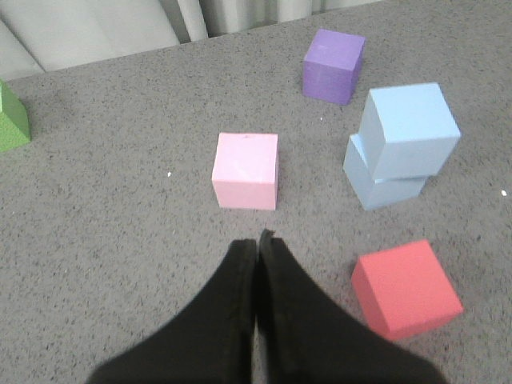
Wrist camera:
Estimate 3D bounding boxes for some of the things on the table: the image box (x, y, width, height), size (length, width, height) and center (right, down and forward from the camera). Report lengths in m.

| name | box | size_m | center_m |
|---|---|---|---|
| pink cube | [212, 133, 66, 77] | [0.062, 0.059, 0.060] | [-0.008, -0.017, 0.414] |
| purple cube | [302, 29, 64, 76] | [0.063, 0.060, 0.060] | [0.097, -0.150, 0.482] |

